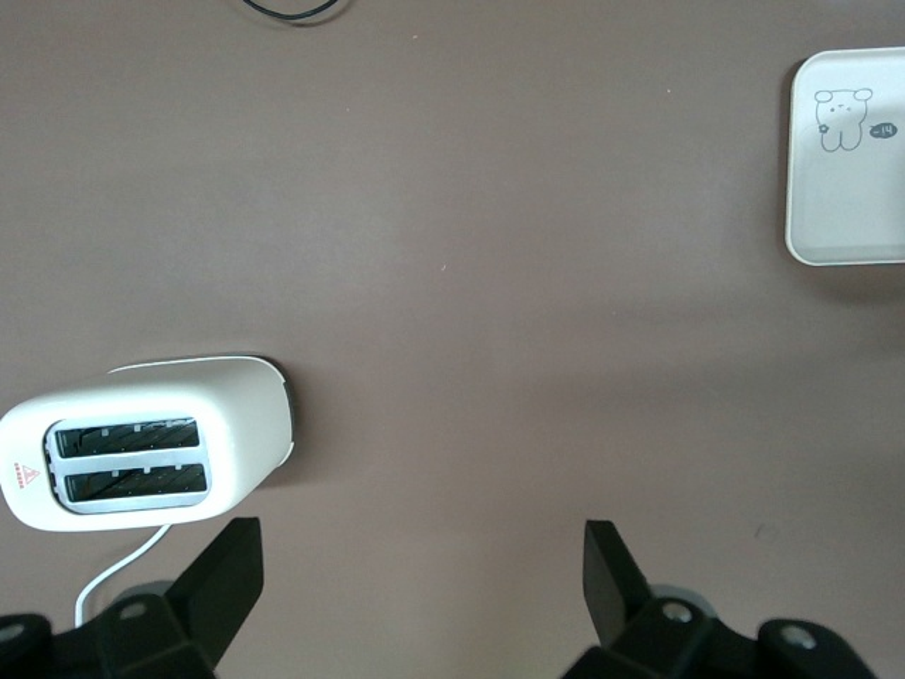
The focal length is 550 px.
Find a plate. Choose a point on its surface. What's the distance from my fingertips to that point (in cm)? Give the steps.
Where the fingertips would meet: pixel (422, 552), depth ≈ 16.4 cm
Plate: pixel (846, 123), depth ≈ 57.6 cm
Ahead = object depth - fingertip depth = 57.6 - 16.4 = 41.2 cm
Right of the fingertips ≈ 42.3 cm
Down from the fingertips ≈ -29.7 cm
Total distance = √(ahead² + right² + down²) = √(41.2² + 42.3² + (-29.7)²) = 66.1 cm
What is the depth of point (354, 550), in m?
0.647
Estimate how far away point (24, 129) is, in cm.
58.9
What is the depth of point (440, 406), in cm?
62.4
